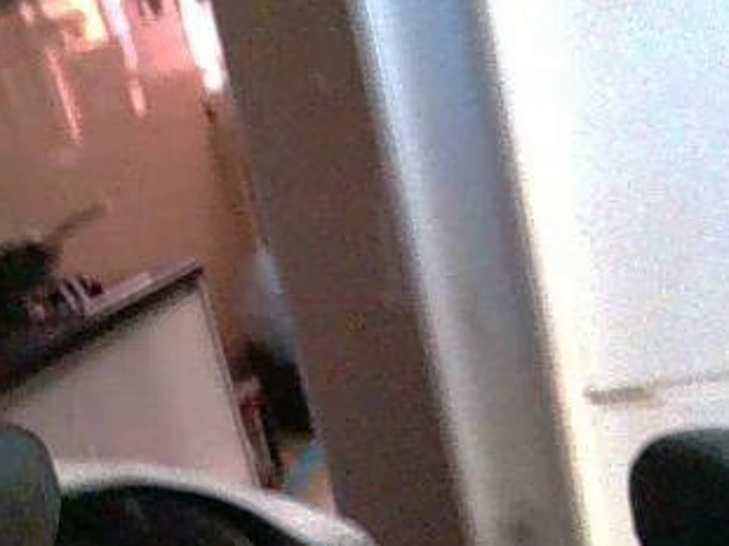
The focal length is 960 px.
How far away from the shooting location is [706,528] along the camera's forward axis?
0.089m

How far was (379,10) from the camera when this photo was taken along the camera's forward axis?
13.05 inches

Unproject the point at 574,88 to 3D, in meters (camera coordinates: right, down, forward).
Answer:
(0.070, -0.061, 0.340)

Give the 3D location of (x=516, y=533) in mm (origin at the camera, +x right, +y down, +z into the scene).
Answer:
(59, 102, 370)

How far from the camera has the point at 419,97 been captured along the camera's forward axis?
337 millimetres

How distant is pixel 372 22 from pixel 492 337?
0.387 feet

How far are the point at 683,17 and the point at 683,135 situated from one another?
0.124 feet

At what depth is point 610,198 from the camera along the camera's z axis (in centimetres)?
34.6

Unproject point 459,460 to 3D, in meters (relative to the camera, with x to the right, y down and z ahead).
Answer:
(0.036, 0.072, 0.367)

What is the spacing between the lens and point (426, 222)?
34.6 centimetres

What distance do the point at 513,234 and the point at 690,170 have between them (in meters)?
0.062

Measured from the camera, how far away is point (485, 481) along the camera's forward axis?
367 mm

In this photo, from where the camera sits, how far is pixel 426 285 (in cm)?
35.1

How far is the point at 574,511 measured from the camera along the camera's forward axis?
1.195 feet

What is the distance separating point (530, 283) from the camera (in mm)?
347
